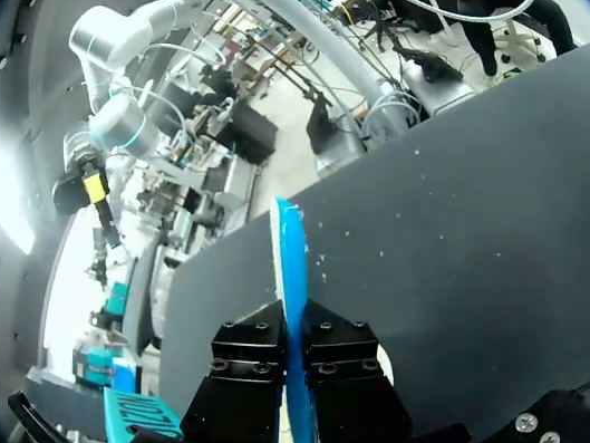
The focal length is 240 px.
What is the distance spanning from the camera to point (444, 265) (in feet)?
0.467

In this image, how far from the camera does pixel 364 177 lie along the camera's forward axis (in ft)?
0.771

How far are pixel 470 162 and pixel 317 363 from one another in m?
0.186

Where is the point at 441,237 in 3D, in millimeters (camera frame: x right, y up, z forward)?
(109, -12, 152)

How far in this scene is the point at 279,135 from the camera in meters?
2.234

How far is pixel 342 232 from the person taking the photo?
0.227m

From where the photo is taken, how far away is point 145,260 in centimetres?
128.8

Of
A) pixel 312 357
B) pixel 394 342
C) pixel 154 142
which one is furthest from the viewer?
pixel 154 142

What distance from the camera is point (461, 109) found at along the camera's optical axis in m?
0.169

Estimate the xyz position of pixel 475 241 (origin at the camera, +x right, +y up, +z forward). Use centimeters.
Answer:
(12.7, -1.5, 13.0)

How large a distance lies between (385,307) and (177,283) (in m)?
0.559

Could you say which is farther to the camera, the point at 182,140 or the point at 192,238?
the point at 192,238

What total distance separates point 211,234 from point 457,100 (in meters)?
2.321

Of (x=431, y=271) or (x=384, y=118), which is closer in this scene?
(x=431, y=271)

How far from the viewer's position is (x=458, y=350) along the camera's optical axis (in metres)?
0.109

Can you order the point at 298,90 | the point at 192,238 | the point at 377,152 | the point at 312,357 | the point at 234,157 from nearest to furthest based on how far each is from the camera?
1. the point at 312,357
2. the point at 377,152
3. the point at 234,157
4. the point at 298,90
5. the point at 192,238

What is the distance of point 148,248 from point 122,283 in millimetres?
1370

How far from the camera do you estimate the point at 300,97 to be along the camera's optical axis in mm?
2272

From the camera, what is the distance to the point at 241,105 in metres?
2.036

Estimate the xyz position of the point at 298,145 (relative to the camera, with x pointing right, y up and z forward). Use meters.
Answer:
(0.028, 0.621, 1.867)

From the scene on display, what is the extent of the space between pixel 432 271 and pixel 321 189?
16.5 centimetres

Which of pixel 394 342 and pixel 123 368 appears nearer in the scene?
pixel 394 342

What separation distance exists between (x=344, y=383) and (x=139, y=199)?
4.194 meters
